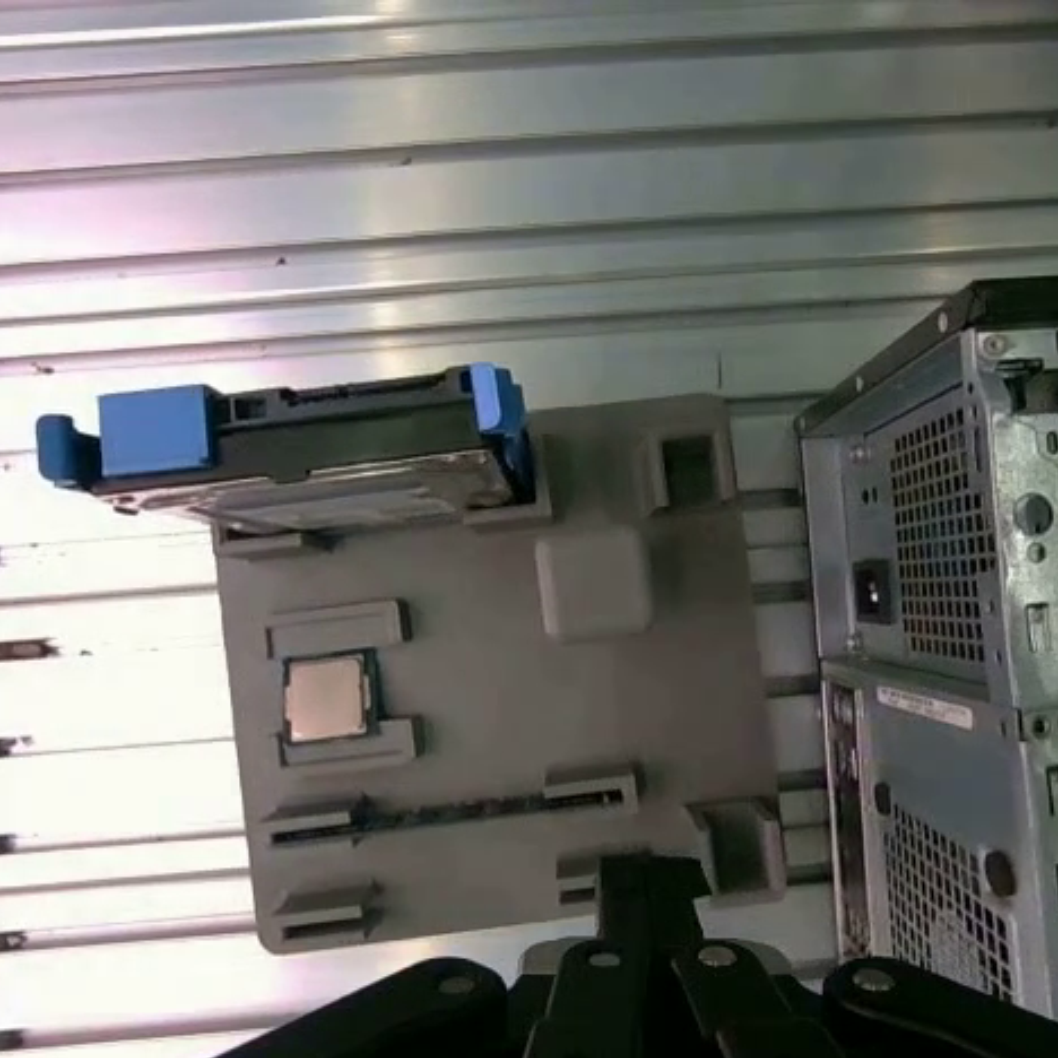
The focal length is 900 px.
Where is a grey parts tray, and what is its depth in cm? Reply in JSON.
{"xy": [498, 699], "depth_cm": 36.8}
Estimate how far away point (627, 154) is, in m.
0.388
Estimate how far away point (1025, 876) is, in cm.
20.9
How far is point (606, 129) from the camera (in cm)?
38.8
